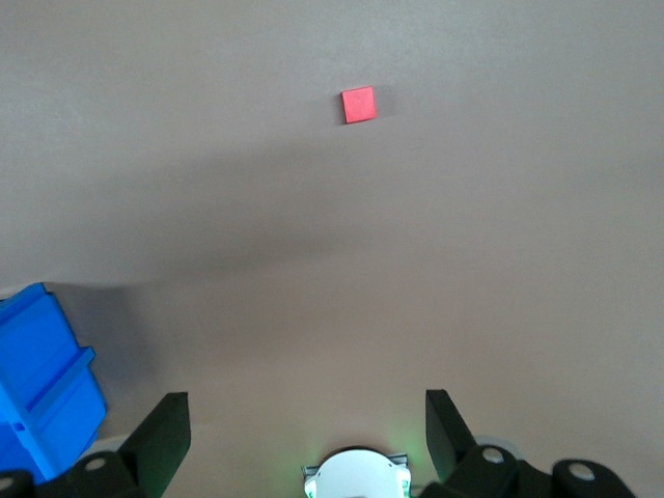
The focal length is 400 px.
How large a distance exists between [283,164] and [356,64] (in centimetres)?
14.9

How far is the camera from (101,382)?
63.9cm

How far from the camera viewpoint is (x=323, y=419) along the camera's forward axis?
0.673 metres

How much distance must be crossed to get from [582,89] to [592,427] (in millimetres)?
562

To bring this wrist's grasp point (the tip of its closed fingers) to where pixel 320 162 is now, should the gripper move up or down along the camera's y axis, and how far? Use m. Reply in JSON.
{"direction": "up", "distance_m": 0.174}

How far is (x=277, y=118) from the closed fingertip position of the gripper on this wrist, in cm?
40.7

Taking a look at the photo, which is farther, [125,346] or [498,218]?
[125,346]

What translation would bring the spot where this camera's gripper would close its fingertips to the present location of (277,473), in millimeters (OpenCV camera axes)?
(-92, 342, 555)

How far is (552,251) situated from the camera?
1.862ft

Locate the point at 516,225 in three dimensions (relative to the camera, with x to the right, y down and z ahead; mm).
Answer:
(251, -35, 553)

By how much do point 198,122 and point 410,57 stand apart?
0.885ft

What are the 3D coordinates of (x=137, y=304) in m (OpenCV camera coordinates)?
(-0.290, 0.079, 0.588)

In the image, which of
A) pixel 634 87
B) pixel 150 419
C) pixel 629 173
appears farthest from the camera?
pixel 629 173

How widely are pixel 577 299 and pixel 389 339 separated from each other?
0.287 meters

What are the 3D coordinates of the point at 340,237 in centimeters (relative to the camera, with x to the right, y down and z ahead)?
(0.9, -1.9, 55.5)

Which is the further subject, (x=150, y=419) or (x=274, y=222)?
(x=274, y=222)

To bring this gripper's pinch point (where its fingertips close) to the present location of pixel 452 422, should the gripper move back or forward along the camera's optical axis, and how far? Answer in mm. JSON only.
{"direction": "back", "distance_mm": 42}

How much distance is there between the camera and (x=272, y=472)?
2.353 feet

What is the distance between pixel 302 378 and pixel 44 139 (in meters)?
0.486

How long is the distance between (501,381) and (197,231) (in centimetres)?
52.8

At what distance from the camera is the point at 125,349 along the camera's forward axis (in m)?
0.616

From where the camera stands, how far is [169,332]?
0.607m

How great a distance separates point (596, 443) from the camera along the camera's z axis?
0.702 metres

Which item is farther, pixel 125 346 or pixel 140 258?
pixel 125 346

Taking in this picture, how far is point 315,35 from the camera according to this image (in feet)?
1.527

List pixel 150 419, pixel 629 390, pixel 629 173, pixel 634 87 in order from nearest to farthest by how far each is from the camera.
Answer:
pixel 150 419 < pixel 634 87 < pixel 629 173 < pixel 629 390

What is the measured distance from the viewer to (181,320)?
0.599 m
